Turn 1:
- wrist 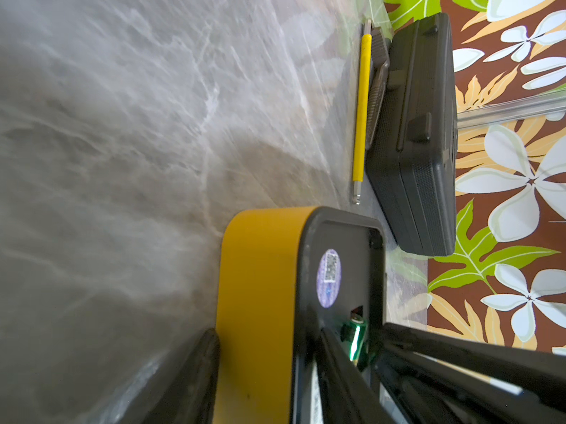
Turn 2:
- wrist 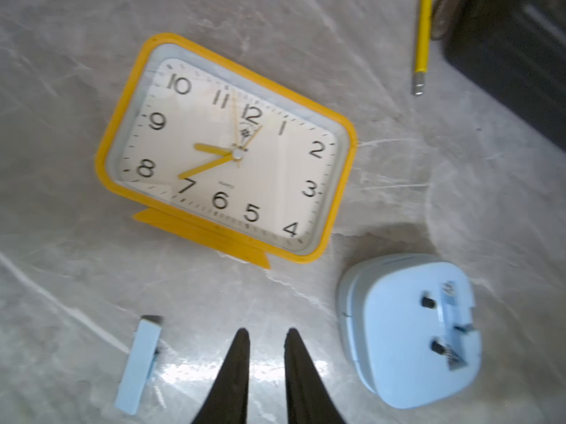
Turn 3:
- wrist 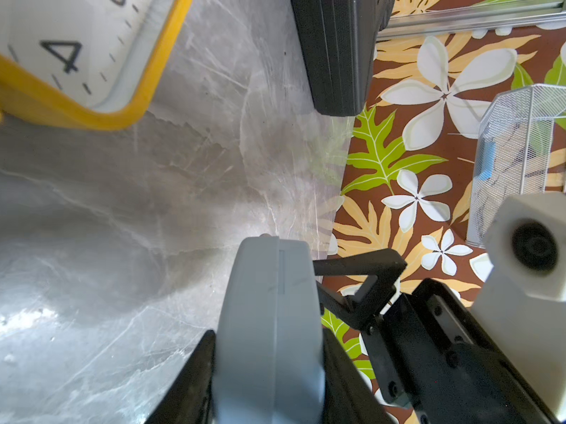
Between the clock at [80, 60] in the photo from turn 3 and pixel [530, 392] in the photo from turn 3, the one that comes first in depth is the clock at [80, 60] in the photo from turn 3.
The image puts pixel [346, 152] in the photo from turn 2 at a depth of 164 mm.
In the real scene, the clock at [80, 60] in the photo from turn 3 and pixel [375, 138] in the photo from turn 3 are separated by 677 mm, point to point.
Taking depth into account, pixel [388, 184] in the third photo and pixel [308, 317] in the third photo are 617 mm apart.
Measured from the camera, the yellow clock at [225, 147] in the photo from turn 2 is 155 mm away.
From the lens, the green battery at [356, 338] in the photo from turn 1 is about 121 mm away.
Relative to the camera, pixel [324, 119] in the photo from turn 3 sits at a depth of 399 mm.
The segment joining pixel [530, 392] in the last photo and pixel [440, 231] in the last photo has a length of 544 mm.
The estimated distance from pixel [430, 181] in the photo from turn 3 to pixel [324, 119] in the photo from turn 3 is 359 mm.
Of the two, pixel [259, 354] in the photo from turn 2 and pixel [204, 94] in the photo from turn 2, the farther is pixel [259, 354] in the photo from turn 2.
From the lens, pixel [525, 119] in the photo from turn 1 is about 586 mm away.
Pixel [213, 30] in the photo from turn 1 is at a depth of 99 mm.
